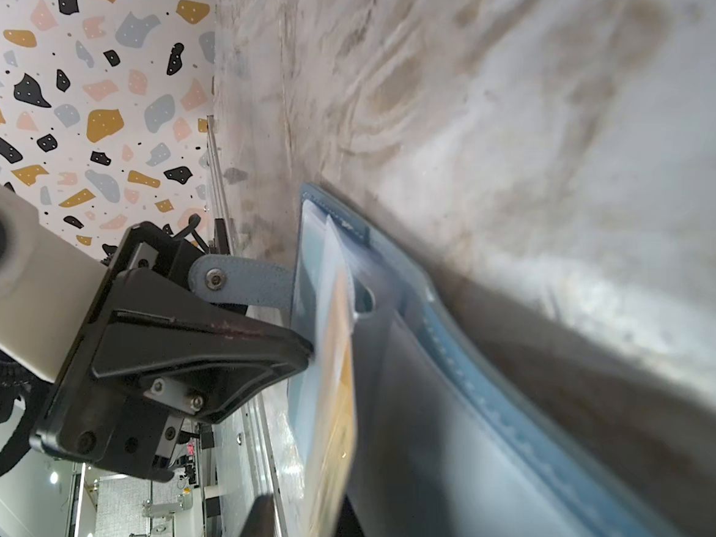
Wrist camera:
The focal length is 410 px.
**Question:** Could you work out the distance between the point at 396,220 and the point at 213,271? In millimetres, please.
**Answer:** Approximately 102 mm

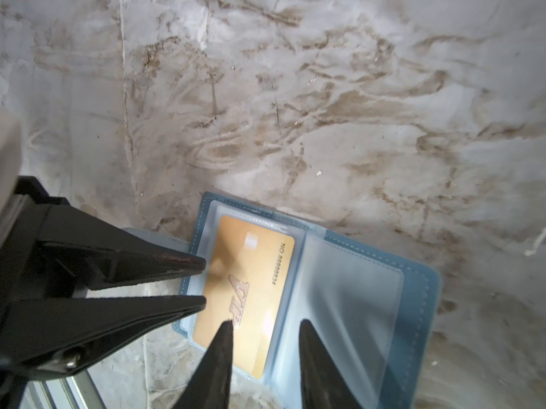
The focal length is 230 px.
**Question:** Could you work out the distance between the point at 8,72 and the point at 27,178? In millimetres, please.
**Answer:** Approximately 314 mm

